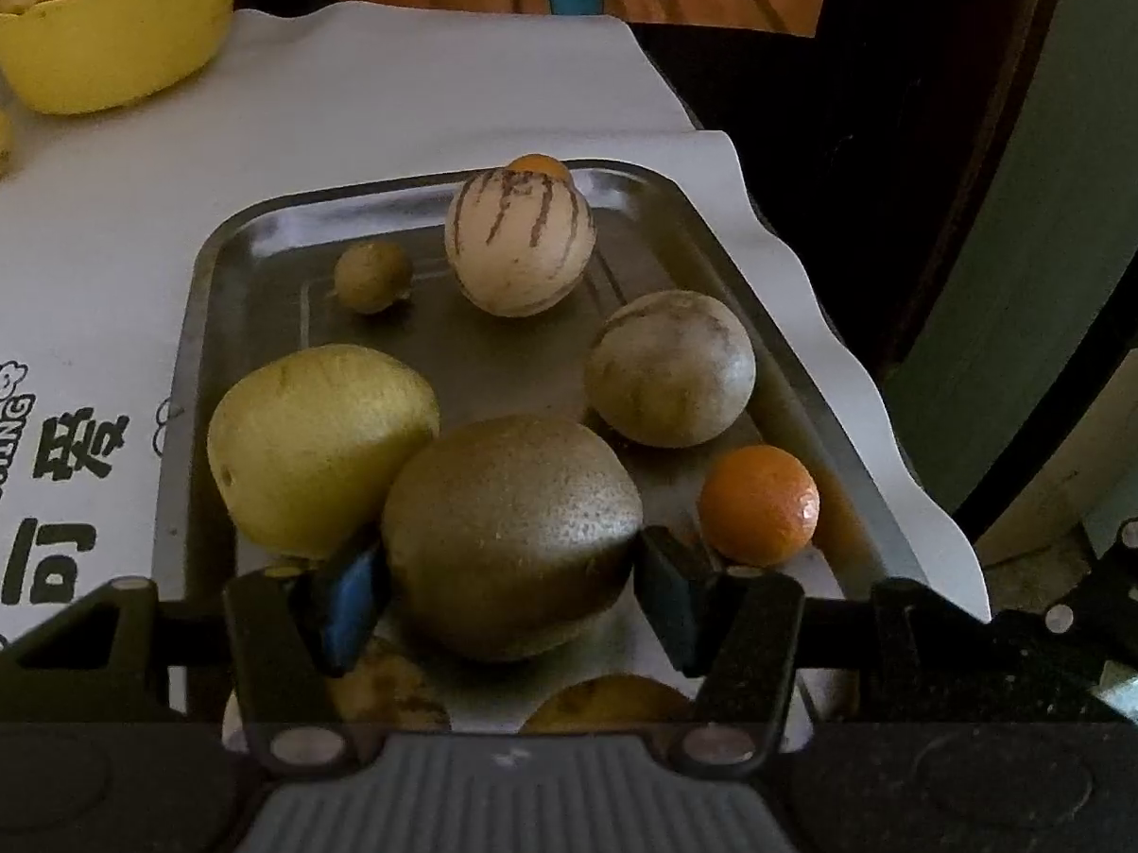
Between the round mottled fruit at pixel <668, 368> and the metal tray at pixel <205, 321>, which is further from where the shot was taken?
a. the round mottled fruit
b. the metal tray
b

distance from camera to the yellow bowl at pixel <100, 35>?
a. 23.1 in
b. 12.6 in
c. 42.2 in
b

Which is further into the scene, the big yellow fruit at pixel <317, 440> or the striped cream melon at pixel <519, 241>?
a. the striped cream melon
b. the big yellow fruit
a

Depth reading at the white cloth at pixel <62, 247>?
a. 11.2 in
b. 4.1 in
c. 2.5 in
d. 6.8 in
a

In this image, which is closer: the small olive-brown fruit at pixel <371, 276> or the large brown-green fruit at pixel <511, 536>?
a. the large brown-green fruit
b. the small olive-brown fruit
a

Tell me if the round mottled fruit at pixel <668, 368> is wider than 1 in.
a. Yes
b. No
a

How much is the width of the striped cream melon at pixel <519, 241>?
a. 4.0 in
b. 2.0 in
b

